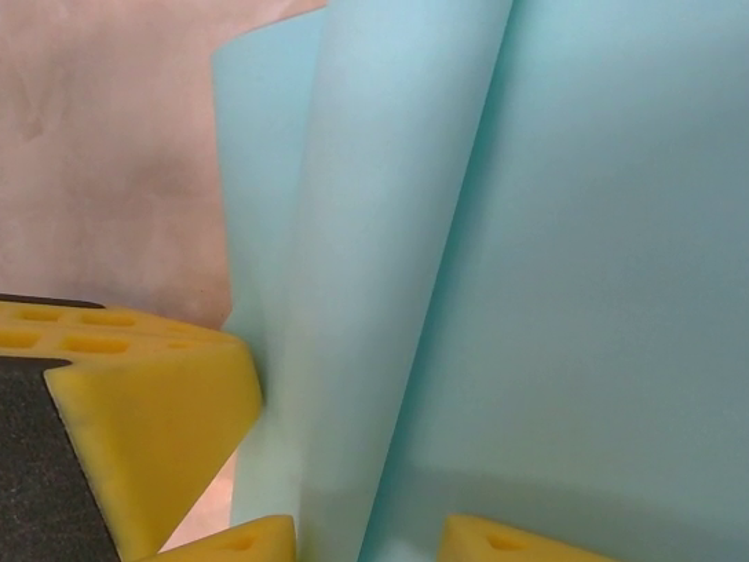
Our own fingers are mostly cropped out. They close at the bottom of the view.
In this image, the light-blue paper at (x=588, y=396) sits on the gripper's right.
